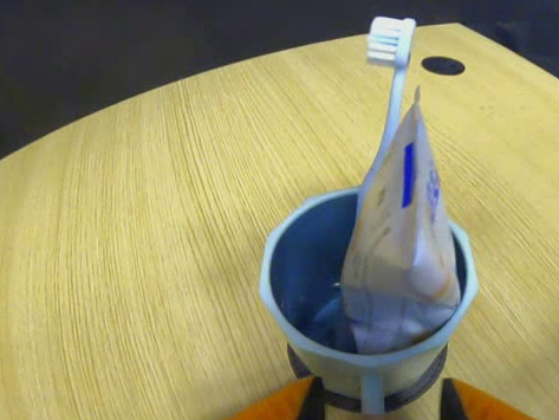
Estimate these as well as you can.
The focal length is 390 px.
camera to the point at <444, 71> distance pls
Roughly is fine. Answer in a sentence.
It's 14 inches away.
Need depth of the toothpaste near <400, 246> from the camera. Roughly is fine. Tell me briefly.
About 4 inches from the camera.
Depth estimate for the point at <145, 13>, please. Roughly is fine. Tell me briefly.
Estimated at 12 inches.
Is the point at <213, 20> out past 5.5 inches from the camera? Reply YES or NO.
YES
